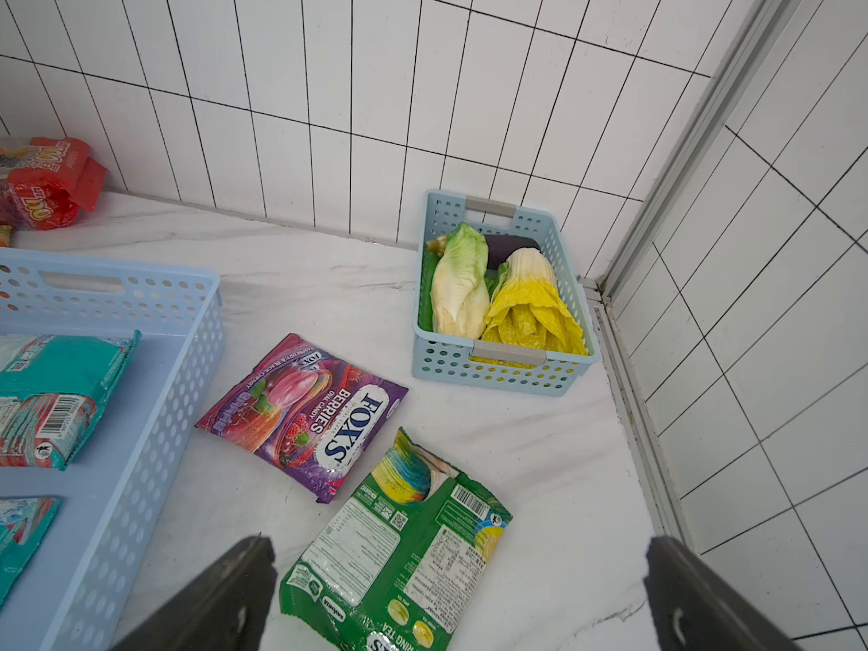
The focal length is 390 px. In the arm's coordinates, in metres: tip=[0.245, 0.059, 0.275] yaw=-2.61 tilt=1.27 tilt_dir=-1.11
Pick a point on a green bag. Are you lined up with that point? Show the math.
Green bag: pixel (401, 565)
Where the gripper would land, going straight down: below the image
Gap right in the image: about 0.000 m
Gap up in the image: about 0.072 m
Image right, in the arm's axes = (cos(yaw), sin(yaw)) = (cos(-2.61), sin(-2.61)) = (-0.862, -0.507)
Image up, in the arm's axes = (-sin(yaw), cos(yaw)) = (0.507, -0.862)
Move = gap right * image right + gap up * image up = 0.000 * (-0.862, -0.507) + 0.072 * (0.507, -0.862) = (0.037, -0.062) m
Goal = tip + move = (0.245, 0.059) + (0.037, -0.062) = (0.282, -0.003) m
Distance to move = sqrt(0.037^2 + (-0.062)^2) = 0.072 m
Lined up (within 0.02 m)? 0.072 >= 0.02, so no
